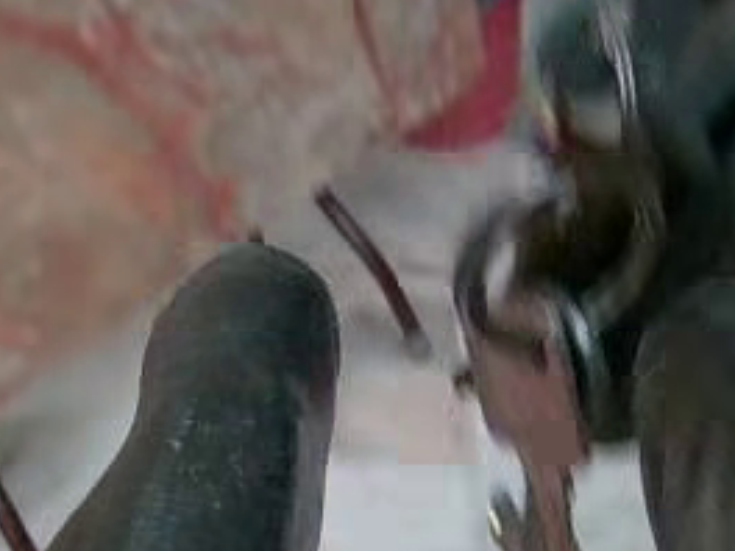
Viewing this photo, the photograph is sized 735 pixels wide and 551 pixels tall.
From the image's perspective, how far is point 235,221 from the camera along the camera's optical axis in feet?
3.539

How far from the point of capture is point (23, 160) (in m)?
0.914

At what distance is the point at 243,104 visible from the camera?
1.032 m

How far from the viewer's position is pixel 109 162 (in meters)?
0.966

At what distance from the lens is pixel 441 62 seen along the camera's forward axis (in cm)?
117.8

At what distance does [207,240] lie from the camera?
1.064m

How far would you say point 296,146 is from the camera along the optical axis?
3.584 ft

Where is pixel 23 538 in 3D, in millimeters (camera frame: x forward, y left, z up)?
(1033, 313, -239)

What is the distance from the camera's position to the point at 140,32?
937 millimetres

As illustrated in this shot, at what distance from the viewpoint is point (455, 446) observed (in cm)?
116.2
